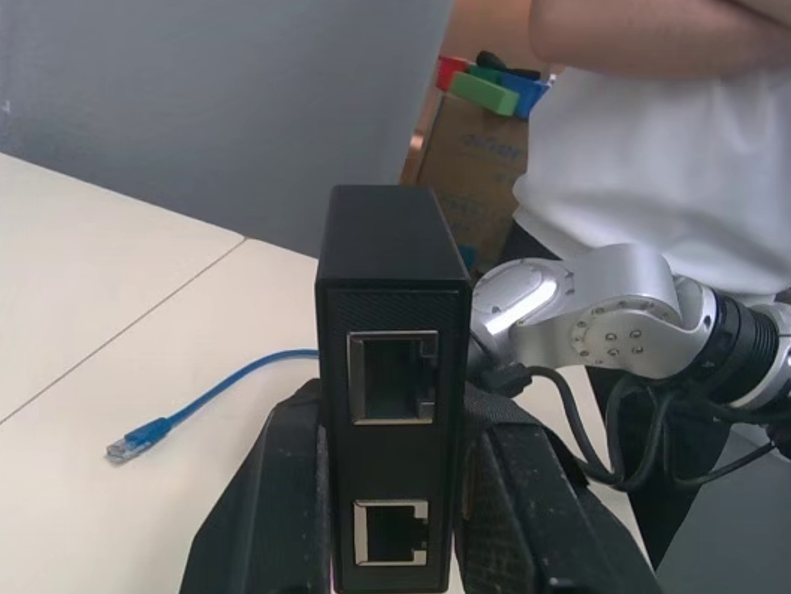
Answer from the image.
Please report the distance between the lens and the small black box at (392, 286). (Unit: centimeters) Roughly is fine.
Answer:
Approximately 7 cm.
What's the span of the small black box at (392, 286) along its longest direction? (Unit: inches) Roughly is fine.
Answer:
Roughly 3 in.
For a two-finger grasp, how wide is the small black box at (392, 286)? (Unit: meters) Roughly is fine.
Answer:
Around 0.02 m across.
